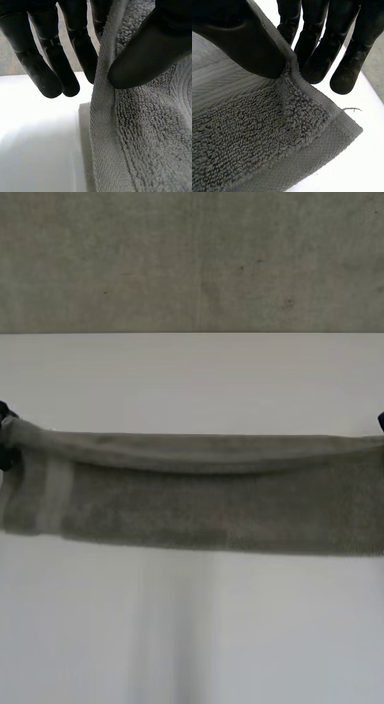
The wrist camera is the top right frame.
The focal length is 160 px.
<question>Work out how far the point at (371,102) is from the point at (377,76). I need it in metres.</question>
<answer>Looks like 0.120 m.</answer>
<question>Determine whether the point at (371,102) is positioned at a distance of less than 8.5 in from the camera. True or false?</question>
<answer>false</answer>
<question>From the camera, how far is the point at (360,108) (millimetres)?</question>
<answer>Approximately 401 mm.</answer>
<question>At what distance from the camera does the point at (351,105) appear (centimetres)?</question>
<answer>Estimated at 38.1 cm.</answer>
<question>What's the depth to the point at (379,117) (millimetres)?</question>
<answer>Maybe 456 mm.</answer>
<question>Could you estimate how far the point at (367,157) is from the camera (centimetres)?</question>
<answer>Looks like 31.4 cm.</answer>
